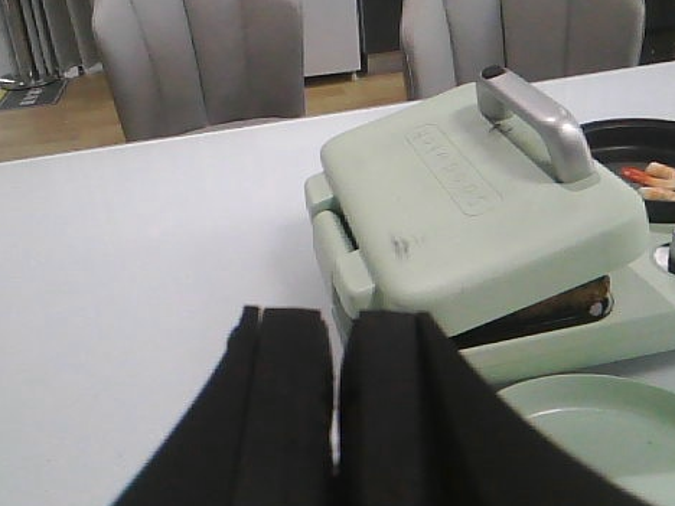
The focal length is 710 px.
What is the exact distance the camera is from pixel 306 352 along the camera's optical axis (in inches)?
3.93

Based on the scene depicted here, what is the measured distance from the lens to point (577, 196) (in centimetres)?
42.3

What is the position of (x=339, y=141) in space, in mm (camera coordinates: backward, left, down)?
(-586, -2, -93)

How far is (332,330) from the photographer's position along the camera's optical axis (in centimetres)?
54.0

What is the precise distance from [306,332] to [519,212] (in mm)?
346

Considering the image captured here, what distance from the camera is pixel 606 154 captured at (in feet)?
2.077

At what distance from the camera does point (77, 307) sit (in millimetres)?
604

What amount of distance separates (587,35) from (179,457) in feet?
4.788

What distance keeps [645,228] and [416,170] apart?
0.162 metres

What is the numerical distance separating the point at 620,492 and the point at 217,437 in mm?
41

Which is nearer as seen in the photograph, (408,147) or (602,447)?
(602,447)

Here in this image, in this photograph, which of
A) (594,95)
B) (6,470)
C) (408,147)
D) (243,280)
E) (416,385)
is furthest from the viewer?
(594,95)

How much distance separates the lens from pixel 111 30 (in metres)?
1.521

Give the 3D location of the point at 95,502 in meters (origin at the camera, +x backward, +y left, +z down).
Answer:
(-0.429, 0.140, 0.144)

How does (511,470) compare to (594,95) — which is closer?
(511,470)

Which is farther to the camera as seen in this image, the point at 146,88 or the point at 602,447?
the point at 146,88

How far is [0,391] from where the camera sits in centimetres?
52.1

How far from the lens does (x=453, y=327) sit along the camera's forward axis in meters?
0.408

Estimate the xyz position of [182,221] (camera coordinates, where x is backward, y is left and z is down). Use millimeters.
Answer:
(-718, 157, -32)

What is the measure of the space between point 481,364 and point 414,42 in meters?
0.994

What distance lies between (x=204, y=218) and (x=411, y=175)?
0.944ft

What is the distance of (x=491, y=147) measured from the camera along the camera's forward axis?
49.9cm

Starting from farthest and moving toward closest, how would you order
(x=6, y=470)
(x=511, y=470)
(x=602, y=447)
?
(x=6, y=470)
(x=602, y=447)
(x=511, y=470)
